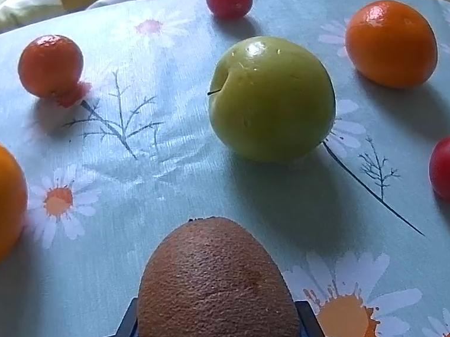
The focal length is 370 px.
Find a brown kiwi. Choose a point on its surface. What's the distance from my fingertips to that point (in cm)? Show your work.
Where the fingertips would meet: pixel (221, 311), depth ≈ 13.1 cm
Brown kiwi: pixel (219, 324), depth ≈ 9.1 cm
Forward = object depth - fingertip depth = 9.1 - 13.1 = -4.0 cm
Right of the fingertips ≈ 0.0 cm
Down from the fingertips ≈ -0.7 cm
Total distance = √(forward² + right² + down²) = √((-4.0)² + 0.0² + (-0.7)²) = 4.1 cm
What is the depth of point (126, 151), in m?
0.168
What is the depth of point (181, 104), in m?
0.184
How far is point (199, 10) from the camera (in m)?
0.236
